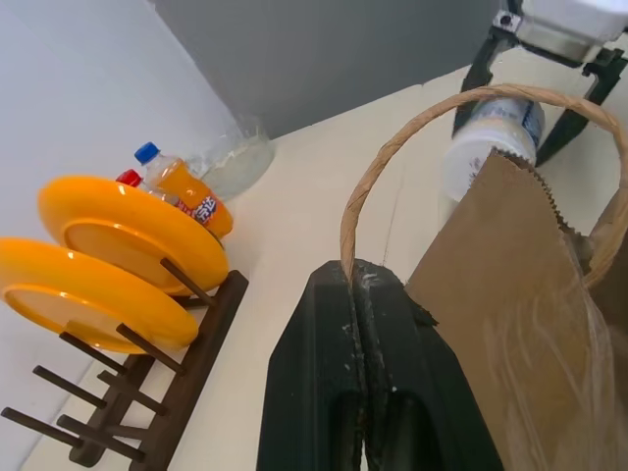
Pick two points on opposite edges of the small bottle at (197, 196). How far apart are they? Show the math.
Actual size ≈ 16.2 cm
Edge pixels: (137, 150), (232, 223)
Size in the image = √((232 - 137)² + (223 - 150)²) = 120 px
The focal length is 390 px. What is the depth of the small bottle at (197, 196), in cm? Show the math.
Depth = focal length × actual size / size in the image = 390 × 16.2 / 120 = 52.6 cm
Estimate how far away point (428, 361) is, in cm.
6.1
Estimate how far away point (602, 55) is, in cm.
23.5
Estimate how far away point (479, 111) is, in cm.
25.4
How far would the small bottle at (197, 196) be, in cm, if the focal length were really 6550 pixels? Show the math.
Depth = focal length × actual size / size in the image = 6550 × 16.2 / 120 = 884.2 cm
